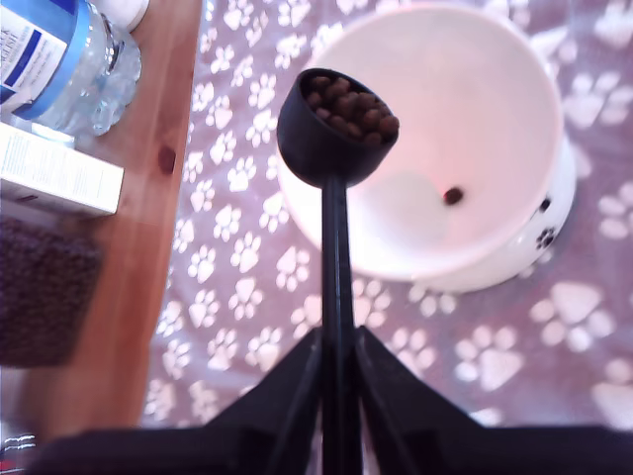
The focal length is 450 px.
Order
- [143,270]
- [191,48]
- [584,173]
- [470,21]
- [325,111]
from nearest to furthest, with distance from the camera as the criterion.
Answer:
1. [325,111]
2. [470,21]
3. [584,173]
4. [143,270]
5. [191,48]

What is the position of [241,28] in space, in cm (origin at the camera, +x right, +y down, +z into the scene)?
(-7.8, -20.7, 43.3)

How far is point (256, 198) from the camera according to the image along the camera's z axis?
1.189ft

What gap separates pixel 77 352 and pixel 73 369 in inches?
0.68

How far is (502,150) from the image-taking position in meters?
0.204

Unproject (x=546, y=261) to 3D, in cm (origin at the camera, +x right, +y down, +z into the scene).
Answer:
(11.1, 0.9, 22.4)

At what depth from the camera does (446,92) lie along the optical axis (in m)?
0.231

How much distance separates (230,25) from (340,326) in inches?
16.25

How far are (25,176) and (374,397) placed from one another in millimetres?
449

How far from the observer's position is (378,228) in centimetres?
22.0

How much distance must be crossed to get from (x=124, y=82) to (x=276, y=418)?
543mm

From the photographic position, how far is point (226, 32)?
446mm

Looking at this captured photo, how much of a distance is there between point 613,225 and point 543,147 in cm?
6.0

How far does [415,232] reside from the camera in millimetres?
219

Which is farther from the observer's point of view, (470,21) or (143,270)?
(143,270)

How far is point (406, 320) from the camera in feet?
0.855

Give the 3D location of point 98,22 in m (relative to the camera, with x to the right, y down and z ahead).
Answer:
(-0.249, -0.244, 0.497)

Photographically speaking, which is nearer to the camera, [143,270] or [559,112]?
[559,112]

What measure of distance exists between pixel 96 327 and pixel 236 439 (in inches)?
18.52

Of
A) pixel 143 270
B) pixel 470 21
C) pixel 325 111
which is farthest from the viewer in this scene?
pixel 143 270

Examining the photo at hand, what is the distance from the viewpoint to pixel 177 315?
1.267ft

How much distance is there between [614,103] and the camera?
0.224 metres

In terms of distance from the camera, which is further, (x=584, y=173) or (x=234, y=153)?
(x=234, y=153)
